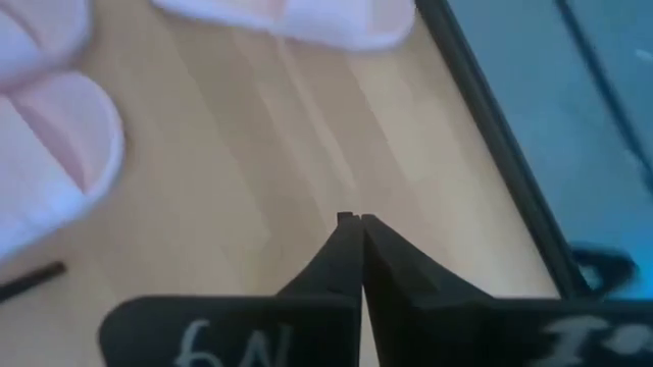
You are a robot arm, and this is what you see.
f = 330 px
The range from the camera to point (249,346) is 3.5 cm.
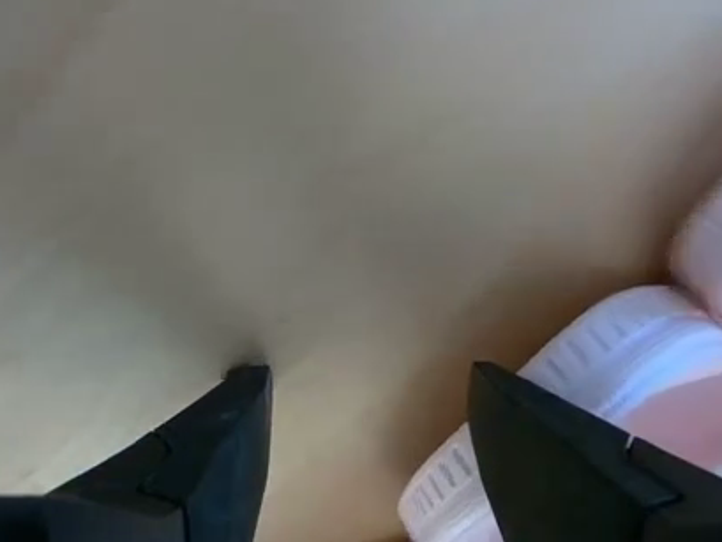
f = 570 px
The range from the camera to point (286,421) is 11.3 cm.
